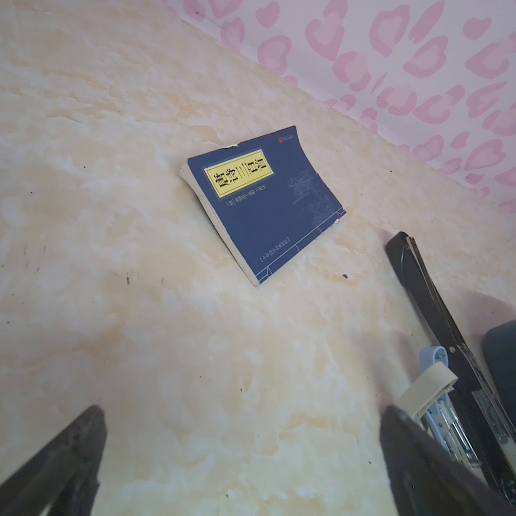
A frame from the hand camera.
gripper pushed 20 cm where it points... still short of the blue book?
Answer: Yes
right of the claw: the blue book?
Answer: Yes
